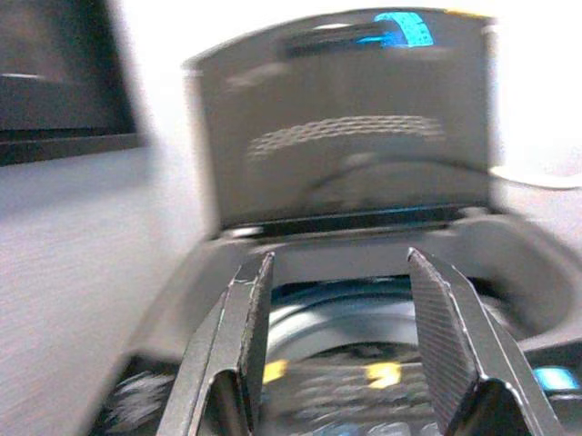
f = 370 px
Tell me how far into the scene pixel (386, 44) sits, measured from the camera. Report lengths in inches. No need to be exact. 20 in
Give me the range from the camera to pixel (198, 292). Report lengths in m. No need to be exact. 0.46 m
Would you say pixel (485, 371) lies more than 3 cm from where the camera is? yes
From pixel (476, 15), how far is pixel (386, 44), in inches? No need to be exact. 5 in
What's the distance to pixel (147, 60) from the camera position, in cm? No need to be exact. 68 cm
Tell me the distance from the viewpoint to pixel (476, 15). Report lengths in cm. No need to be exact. 50 cm
